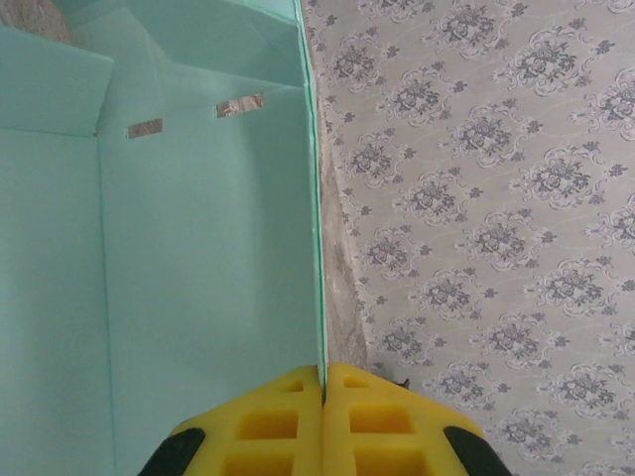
At what distance from the camera does point (383, 302) appear? Use a full sentence.
Relative to the camera, point (383, 302) sits at a depth of 49.3cm.
What's the as-the-crow-flies distance from point (498, 40) to point (437, 416)? Use a full sentence.
Point (498, 40) and point (437, 416) are 43.3cm apart.
Would you say the paper box near (198, 278) lies more than 40cm from where the camera is?
no
Can you tell if point (585, 226) is more than 18cm away from the camera?
yes
In the actual world, point (483, 194) is how far from the paper box near (198, 278)? Use a full sentence.
Measured in 3D, the distance from point (483, 194) to the paper box near (198, 278) is 36.5cm.
